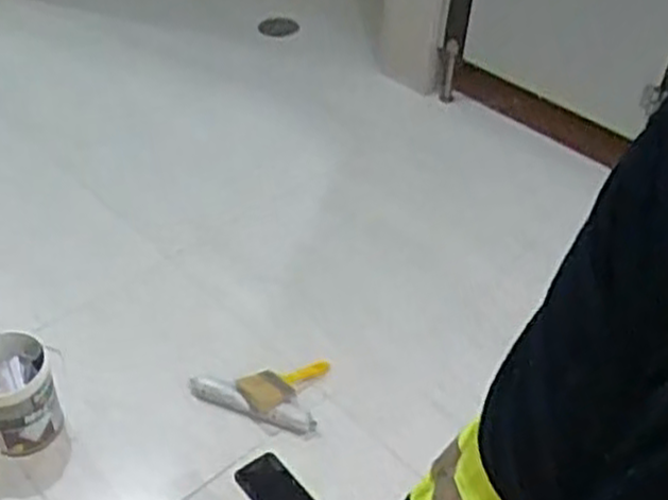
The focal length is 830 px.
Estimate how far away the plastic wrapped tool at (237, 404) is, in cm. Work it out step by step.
Opposite edges: (188, 383), (317, 424)
Real size across the view ≈ 29.1 cm
Size in the image = √((317 - 188)² + (424 - 383)²) = 135 px
Distance from the camera = focal length × real size / size in the image = 830 × 29.1 / 135 = 178.9 cm
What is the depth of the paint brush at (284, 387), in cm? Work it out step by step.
Opposite edges: (238, 393), (330, 365)
Real size across the view ≈ 21.2 cm
Size in the image = √((330 - 238)² + (393 - 365)²) = 96 px
Distance from the camera = focal length × real size / size in the image = 830 × 21.2 / 96 = 183.3 cm
